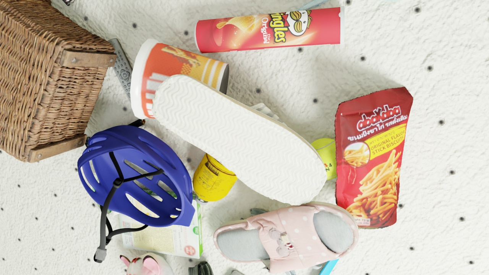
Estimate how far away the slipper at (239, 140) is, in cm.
50.0
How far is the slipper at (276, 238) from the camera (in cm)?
57.3
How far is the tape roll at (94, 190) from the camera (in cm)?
68.5
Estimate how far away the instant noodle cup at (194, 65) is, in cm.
54.3
